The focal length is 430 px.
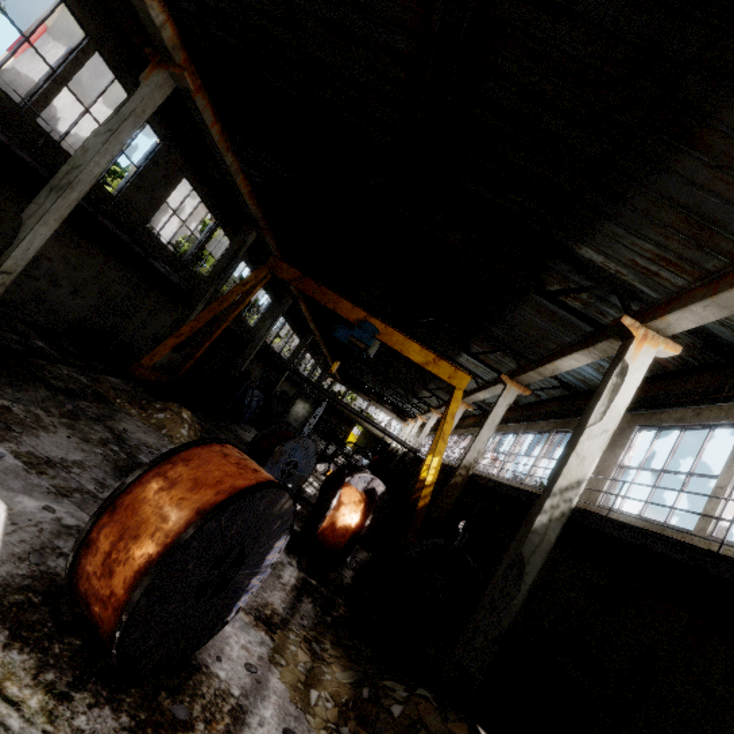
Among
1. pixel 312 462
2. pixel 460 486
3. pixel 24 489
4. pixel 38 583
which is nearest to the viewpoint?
pixel 38 583

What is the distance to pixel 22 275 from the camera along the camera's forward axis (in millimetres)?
12851

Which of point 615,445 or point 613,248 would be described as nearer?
point 613,248

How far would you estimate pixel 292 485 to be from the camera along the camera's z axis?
12520 mm

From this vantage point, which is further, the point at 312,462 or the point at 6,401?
the point at 312,462

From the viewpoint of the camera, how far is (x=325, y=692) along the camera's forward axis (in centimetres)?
557

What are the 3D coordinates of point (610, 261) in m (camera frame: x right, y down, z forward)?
(5.77, -2.55, 10.36)

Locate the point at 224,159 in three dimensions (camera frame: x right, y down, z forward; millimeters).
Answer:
(-4601, -6674, 13407)

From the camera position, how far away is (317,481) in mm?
20688

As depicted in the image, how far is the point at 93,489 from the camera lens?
262 inches

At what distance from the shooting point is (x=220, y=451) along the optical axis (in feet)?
14.8

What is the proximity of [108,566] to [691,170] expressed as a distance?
32.0ft

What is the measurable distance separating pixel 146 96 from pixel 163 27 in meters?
1.47

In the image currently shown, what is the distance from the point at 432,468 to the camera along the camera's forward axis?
15.2m

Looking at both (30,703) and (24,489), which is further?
(24,489)

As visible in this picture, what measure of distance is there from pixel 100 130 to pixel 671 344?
43.0 ft

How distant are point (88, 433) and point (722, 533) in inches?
494

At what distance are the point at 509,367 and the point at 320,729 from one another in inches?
723

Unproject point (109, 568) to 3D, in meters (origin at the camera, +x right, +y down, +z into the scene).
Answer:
(-2.16, 1.68, 3.62)

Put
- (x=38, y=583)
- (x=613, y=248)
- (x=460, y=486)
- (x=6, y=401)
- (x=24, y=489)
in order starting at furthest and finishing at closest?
(x=460, y=486) > (x=613, y=248) > (x=6, y=401) > (x=24, y=489) > (x=38, y=583)

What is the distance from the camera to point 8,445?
20.4ft

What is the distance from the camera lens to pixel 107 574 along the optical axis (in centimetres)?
362

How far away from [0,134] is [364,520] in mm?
10728
